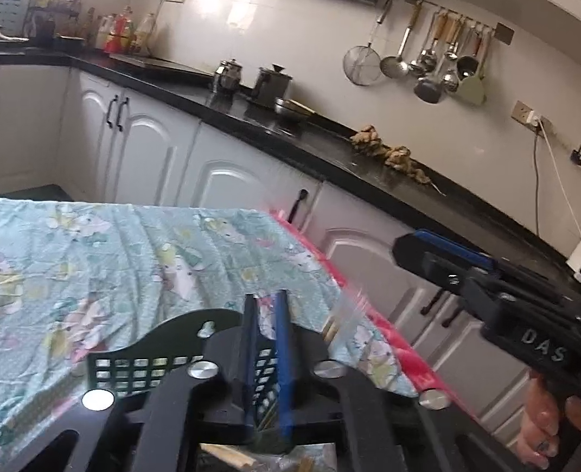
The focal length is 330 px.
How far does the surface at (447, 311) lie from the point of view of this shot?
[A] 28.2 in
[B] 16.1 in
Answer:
[A] 28.2 in
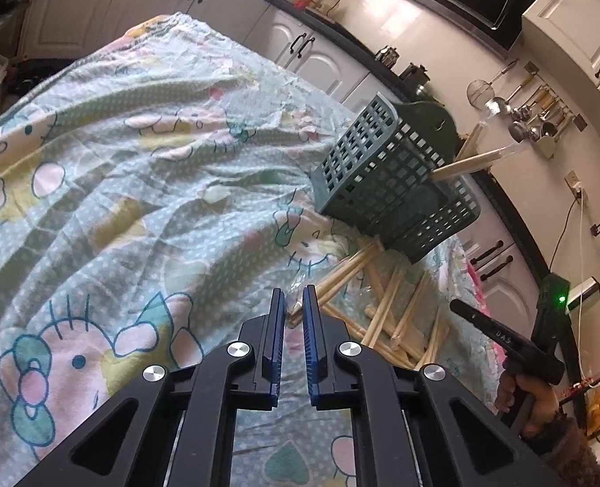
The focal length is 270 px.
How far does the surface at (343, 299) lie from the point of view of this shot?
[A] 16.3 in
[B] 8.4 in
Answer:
[B] 8.4 in
